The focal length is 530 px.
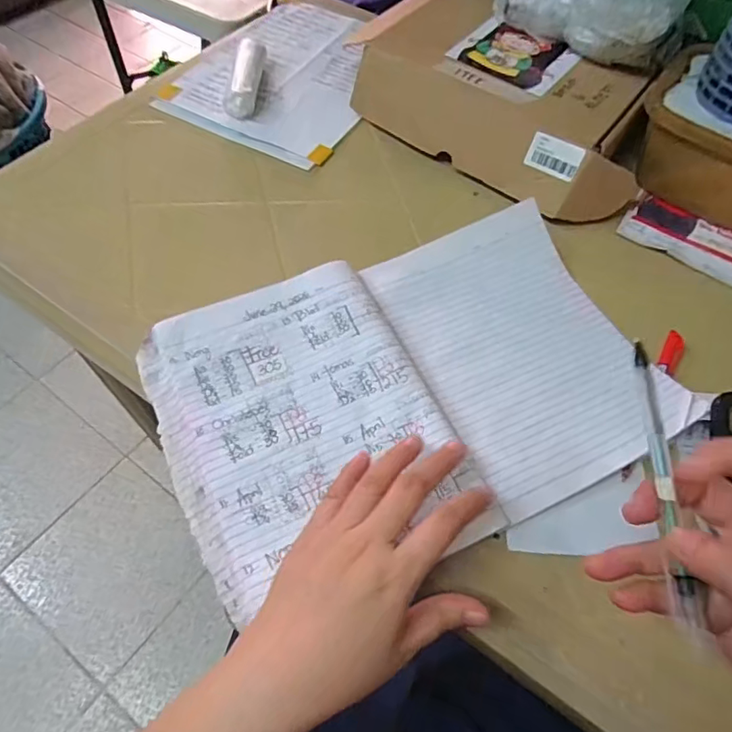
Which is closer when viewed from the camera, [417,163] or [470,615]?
[470,615]

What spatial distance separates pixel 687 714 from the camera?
310 millimetres

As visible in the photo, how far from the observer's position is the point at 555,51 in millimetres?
562

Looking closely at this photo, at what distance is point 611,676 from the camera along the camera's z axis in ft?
1.07

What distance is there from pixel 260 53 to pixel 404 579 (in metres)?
0.60

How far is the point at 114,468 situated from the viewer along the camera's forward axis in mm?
1081

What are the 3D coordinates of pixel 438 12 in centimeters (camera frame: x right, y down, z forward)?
(7.9, -38.5, 58.3)

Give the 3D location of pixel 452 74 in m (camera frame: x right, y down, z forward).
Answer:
(0.085, -0.285, 0.523)

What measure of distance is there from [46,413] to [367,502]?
1079 mm

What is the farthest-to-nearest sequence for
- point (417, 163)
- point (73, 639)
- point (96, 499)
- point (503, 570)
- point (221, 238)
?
point (96, 499) → point (73, 639) → point (417, 163) → point (221, 238) → point (503, 570)

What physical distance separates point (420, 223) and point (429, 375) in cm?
18.5

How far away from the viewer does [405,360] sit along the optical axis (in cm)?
41.2

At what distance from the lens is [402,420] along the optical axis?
1.284 feet

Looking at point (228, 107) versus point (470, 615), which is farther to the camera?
point (228, 107)

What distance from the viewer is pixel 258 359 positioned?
1.359 feet

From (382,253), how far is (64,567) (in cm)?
87.5

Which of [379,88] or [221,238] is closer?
[221,238]

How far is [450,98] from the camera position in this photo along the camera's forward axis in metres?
0.53

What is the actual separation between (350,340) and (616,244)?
0.960 feet

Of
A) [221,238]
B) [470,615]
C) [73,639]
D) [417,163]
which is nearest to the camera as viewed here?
[470,615]

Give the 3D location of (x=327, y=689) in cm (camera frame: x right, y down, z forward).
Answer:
(-2.0, 16.4, 26.8)

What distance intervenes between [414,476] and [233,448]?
14.4cm

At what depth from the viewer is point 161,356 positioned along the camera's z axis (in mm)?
412
